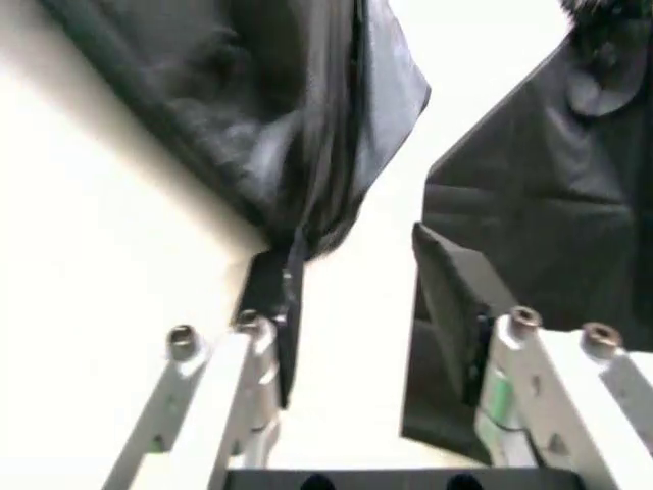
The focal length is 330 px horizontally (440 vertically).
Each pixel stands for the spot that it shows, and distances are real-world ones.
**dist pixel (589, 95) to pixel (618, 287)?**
0.132 m.

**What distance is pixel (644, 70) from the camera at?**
0.273 m.

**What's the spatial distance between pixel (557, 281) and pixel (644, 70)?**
0.147 m.

